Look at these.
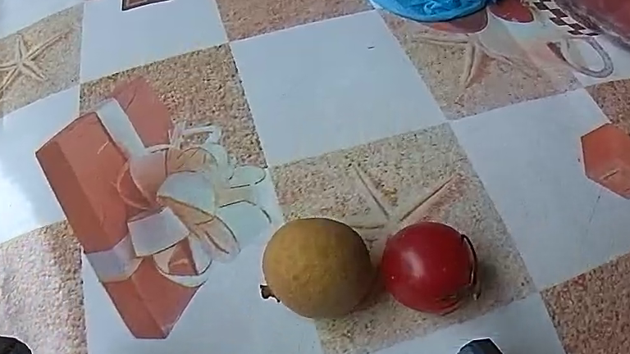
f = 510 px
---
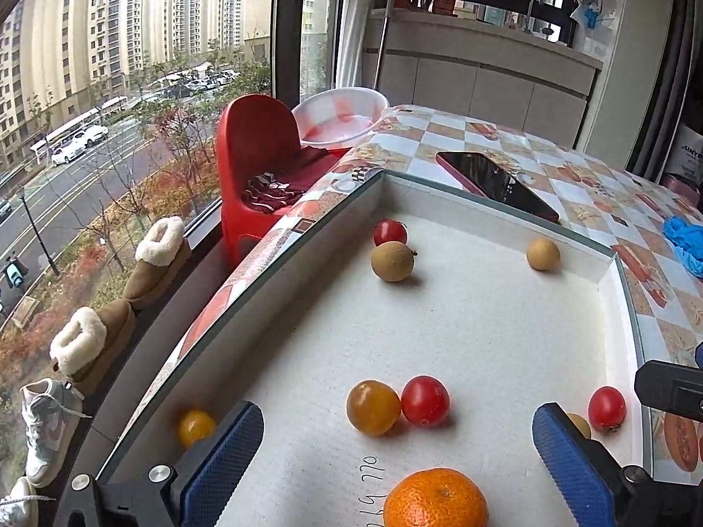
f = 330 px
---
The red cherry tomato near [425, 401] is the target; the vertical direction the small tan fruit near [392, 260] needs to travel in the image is down.
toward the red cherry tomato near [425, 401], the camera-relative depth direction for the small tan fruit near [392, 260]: closer
